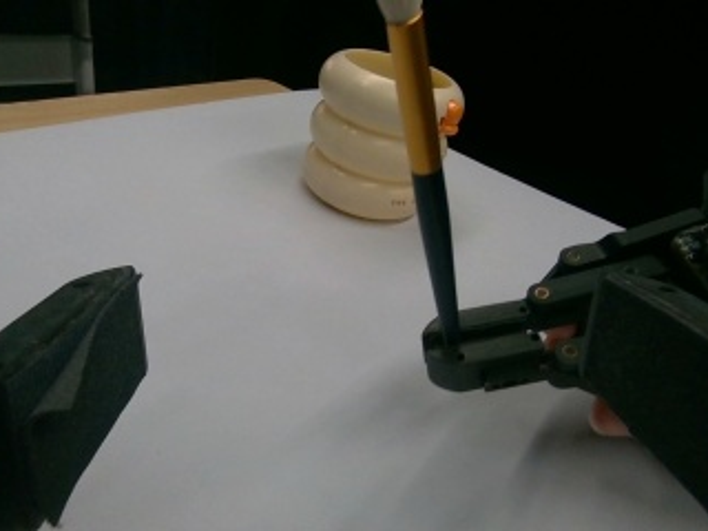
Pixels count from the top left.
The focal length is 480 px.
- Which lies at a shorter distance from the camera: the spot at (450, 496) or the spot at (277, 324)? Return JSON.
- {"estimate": "spot at (450, 496)"}
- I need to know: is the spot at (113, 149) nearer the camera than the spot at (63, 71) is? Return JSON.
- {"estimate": true}
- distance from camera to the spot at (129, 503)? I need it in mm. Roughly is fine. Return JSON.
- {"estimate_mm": 159}
